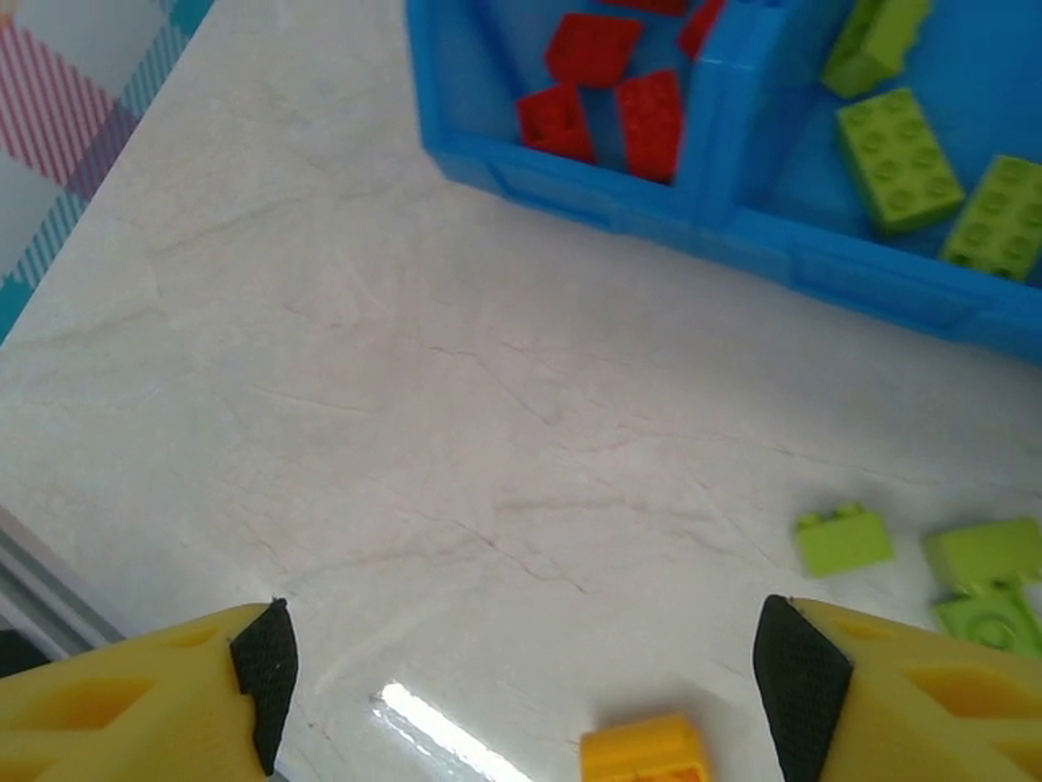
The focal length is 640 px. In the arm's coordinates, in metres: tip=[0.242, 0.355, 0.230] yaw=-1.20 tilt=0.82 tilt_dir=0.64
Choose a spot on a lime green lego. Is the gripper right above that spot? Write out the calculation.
Lime green lego: pixel (909, 188)
Spot straight below the gripper: (660, 616)
Offset right in the image ≈ 0.127 m
Offset up in the image ≈ 0.177 m
Image right, in the arm's axes = (cos(yaw), sin(yaw)) = (cos(-1.20), sin(-1.20)) = (0.362, -0.932)
Image up, in the arm's axes = (-sin(yaw), cos(yaw)) = (0.932, 0.362)
Move = offset right × image right + offset up × image up = 0.127 × (0.362, -0.932) + 0.177 × (0.932, 0.362) = (0.211, -0.054) m
Target = tip + move = (0.242, 0.355) + (0.211, -0.054) = (0.453, 0.301) m
Length of the move = √(0.211² + (-0.054)²) = 0.218 m
Lined up (within 0.02 m)? 0.218 ≥ 0.02, so no
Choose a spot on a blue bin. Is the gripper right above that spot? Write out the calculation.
Blue bin: pixel (761, 196)
Spot straight below the gripper: (660, 616)
Offset right in the image ≈ 0.066 m
Offset up in the image ≈ 0.190 m
Image right, in the arm's axes = (cos(yaw), sin(yaw)) = (cos(-1.20), sin(-1.20)) = (0.362, -0.932)
Image up, in the arm's axes = (-sin(yaw), cos(yaw)) = (0.932, 0.362)
Move = offset right × image right + offset up × image up = 0.066 × (0.362, -0.932) + 0.190 × (0.932, 0.362) = (0.201, 0.007) m
Target = tip + move = (0.242, 0.355) + (0.201, 0.007) = (0.443, 0.362) m
Length of the move = √(0.201² + 0.007²) = 0.201 m
Lined up (within 0.02 m)? 0.201 ≥ 0.02, so no
